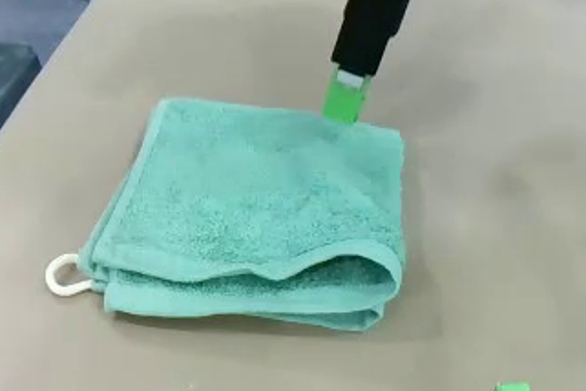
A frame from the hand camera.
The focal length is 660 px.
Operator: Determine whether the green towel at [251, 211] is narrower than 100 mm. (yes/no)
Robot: No
